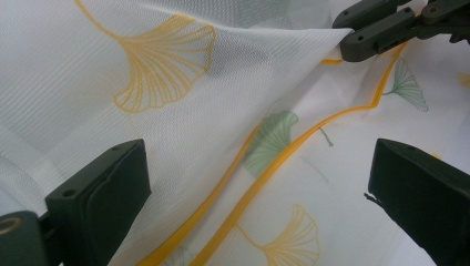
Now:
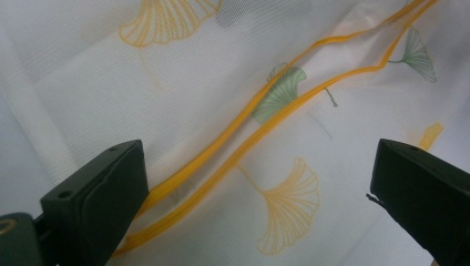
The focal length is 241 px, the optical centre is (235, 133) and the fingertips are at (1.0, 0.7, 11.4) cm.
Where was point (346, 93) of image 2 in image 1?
[341, 131]
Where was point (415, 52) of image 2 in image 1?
[404, 81]
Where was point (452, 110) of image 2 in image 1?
[447, 137]
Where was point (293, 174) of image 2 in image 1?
[292, 223]
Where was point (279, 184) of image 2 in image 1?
[278, 235]
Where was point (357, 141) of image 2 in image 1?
[355, 180]
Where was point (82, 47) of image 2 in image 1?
[78, 119]
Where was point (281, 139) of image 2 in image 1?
[277, 188]
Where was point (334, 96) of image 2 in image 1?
[329, 136]
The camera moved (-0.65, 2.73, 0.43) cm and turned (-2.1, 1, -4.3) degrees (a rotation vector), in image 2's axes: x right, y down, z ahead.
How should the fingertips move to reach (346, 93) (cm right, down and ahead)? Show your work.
Match in image 1: (341, 131)
Lens distortion: small
Corrected for the turn = (341, 131) rotated by (2.1, -1, 4.3) degrees = (336, 130)
Parallax in y = 130 - 93 = 37 px
Pixels from centre = 130 - 133 = -3 px
Depth = (focal length × move down - pixels from centre × move ahead) / parallax = (241 × 2.73 - (-3) × 0.43) / 37 = (657.93 - (-1.29)) / 37 = 659.22 / 37 = 17.8 cm
Right of the camera = (x - centre x) × depth / focal length = (346 - 235) × 17.8 / 241 = 8.2 cm
Down from the camera = (y - centre y) × depth / focal length = (93 - 133) × 17.8 / 241 = -3.0 cm
From the fingertips = (right, down, depth) - fingertips = (8.2, -3.0, 17.8) - (1.0, 0.7, 11.4) = (7.2, -3.7, 6.4) cm
If I closed now, would that point be between the fingertips? no
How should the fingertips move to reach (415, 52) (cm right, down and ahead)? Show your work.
Match in image 1: (404, 81)
Lens distortion: small
Corrected for the turn = (404, 81) rotated by (2.1, -1, 4.3) degrees = (403, 85)
Parallax in y = 85 - 52 = 33 px
Pixels from centre = 85 - 133 = -48 px
Depth = (focal length × move down - pixels from centre × move ahead) / parallax = (241 × 2.73 - (-48) × 0.43) / 33 = (657.93 - (-20.64)) / 33 = 678.57 / 33 = 20.6 cm
Right of the camera = (x - centre x) × depth / focal length = (415 - 235) × 20.6 / 241 = 15.4 cm
Down from the camera = (y - centre y) × depth / focal length = (52 - 133) × 20.6 / 241 = -6.9 cm
From the fingertips = (right, down, depth) - fingertips = (15.4, -6.9, 20.6) - (1.0, 0.7, 11.4) = (14.4, -7.6, 9.2) cm
If I closed now, would that point be between the fingertips? no
